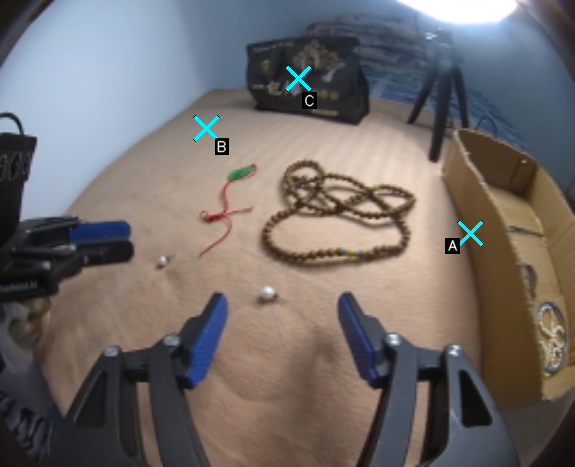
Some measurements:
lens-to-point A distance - 14.0 cm
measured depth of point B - 37.5 cm
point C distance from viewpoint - 30.9 cm
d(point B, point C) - 19.8 cm
